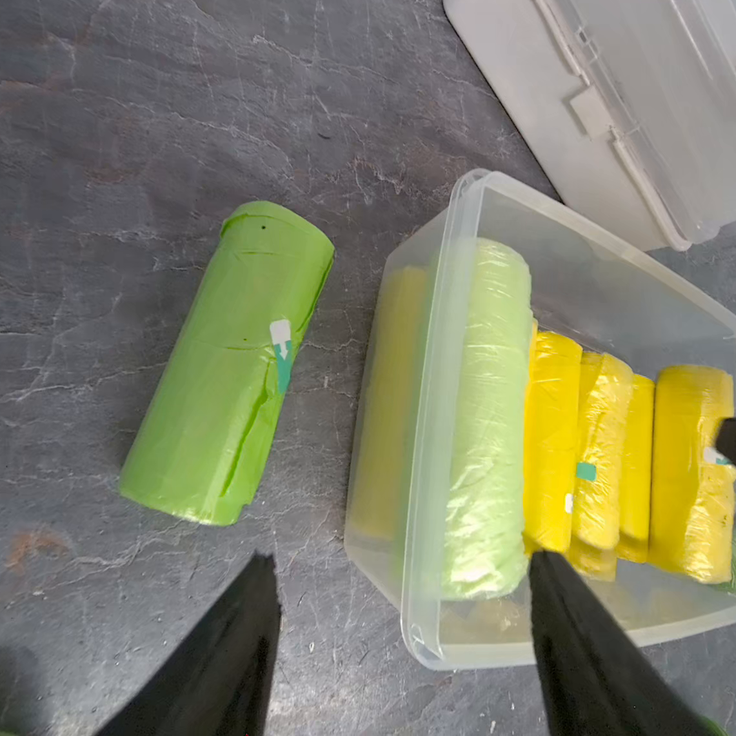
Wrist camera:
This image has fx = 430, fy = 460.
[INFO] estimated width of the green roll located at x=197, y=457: 5 cm.
